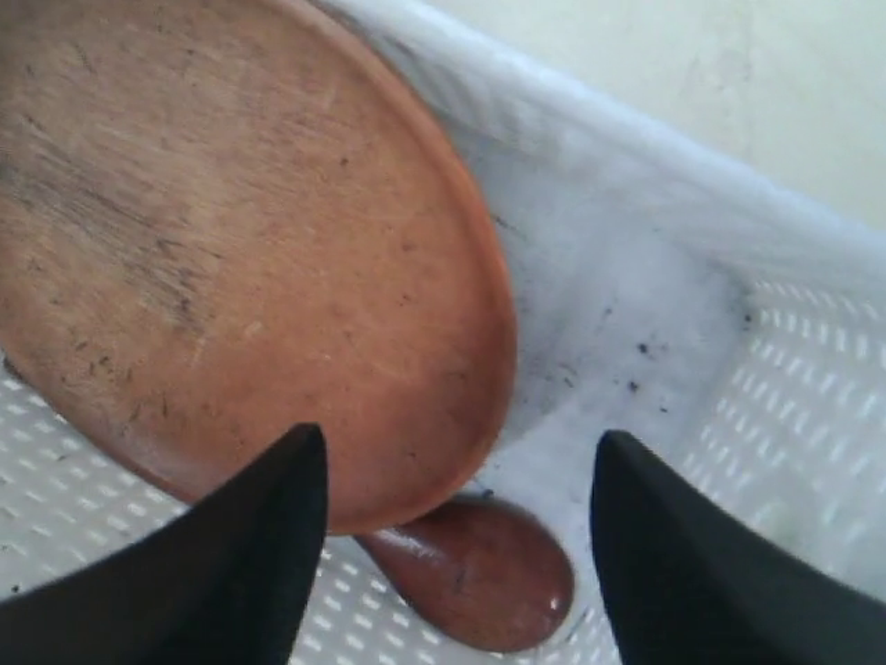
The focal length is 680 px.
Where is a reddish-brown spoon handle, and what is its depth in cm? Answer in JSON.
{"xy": [475, 567], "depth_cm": 18.5}
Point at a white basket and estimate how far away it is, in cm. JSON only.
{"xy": [702, 311], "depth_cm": 18.0}
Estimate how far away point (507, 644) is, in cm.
18.9
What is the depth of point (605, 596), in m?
0.110
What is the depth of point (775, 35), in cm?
16.8
